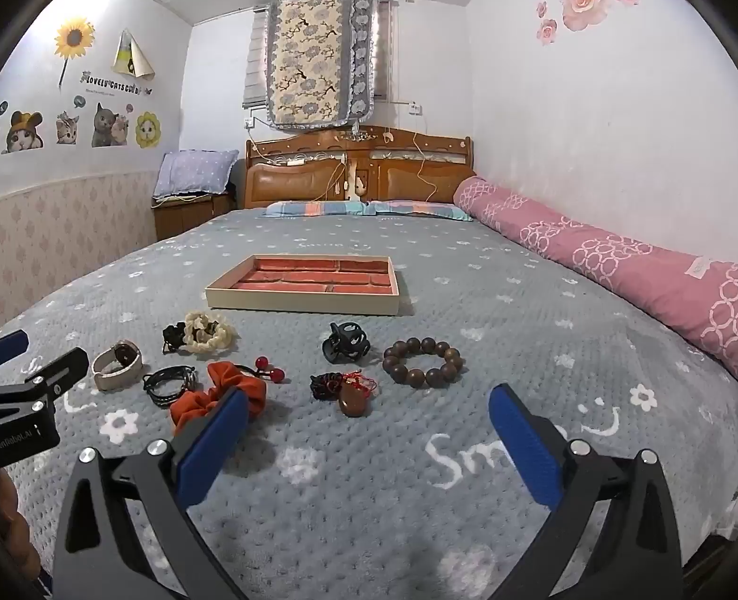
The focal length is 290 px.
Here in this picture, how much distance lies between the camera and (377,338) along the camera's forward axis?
39.5 cm

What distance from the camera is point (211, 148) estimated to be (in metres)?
1.98

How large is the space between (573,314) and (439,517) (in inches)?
18.56

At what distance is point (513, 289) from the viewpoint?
0.58 meters

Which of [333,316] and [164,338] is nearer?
[164,338]

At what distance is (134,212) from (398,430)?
229.2 cm

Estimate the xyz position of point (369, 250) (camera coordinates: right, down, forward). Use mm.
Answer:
(2, -151, 877)

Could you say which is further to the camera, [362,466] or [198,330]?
[198,330]

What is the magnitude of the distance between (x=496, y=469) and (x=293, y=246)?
0.85 meters

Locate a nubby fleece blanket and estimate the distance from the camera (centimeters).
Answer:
[367,487], 18.0 centimeters

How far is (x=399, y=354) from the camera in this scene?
34.3cm

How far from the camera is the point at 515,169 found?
4.768 ft

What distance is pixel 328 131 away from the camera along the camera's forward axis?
77.70 inches

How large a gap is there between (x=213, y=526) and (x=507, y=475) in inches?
8.63

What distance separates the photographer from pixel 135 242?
159.4 cm

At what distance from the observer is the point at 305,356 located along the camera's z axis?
34.9 cm

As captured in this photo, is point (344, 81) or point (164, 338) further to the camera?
point (344, 81)

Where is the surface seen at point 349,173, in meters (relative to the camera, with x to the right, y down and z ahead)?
(-0.145, -0.932, 2.001)
